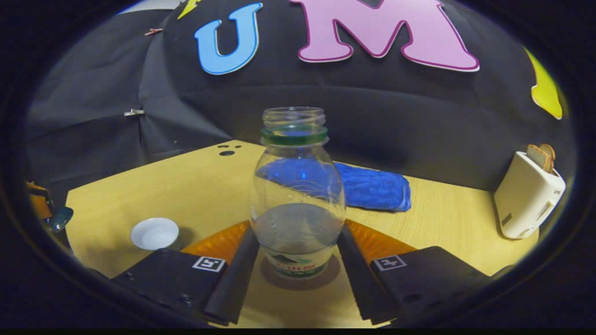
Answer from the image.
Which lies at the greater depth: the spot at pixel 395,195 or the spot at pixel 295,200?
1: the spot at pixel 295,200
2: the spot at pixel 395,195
2
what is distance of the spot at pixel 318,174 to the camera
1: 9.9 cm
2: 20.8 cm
1
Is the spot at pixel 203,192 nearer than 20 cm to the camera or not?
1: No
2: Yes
1
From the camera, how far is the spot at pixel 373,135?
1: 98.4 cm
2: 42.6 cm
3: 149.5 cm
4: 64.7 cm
2
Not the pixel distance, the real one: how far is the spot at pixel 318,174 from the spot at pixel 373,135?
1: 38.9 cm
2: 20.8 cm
1
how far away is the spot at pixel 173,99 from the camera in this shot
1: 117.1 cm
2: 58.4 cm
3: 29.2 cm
2
